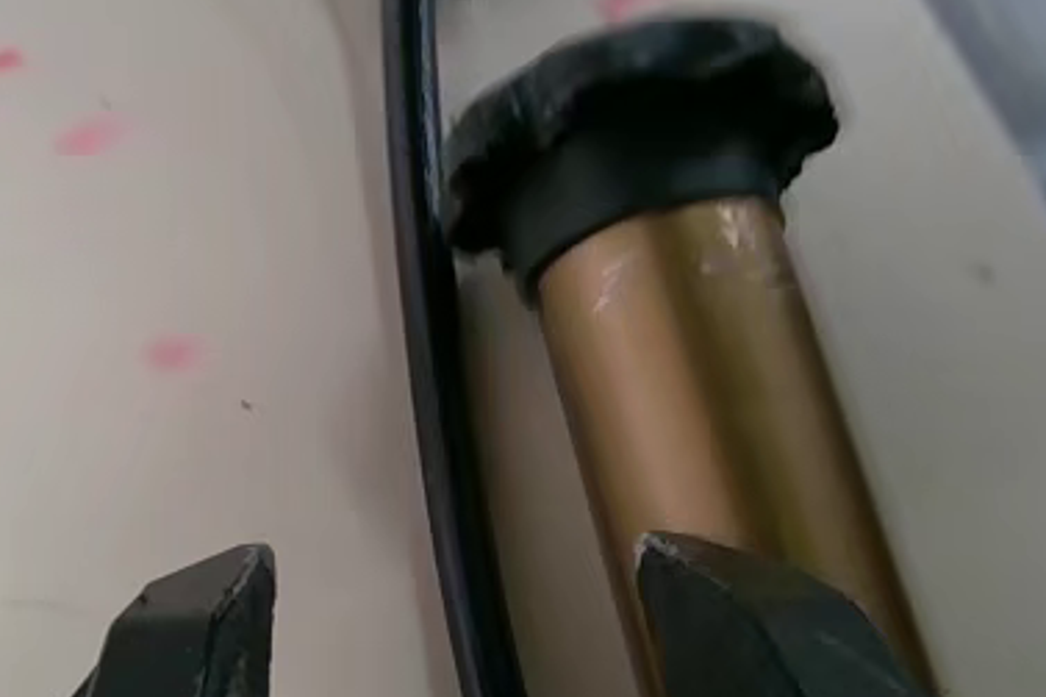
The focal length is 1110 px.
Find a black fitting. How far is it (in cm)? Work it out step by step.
Position in the image: (653, 118)
Edge pixels: (450, 210), (811, 66)
Span in pixels = √((811 - 450)² + (210 - 66)²) = 389 px
Real span ≈ 4.5 cm
Distance from the camera = focal length · real span / span in pixels = 1110 · 4.5 / 389 = 12.8 cm
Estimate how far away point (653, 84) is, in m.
0.124
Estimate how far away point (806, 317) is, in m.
0.128
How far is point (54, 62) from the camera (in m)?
0.161
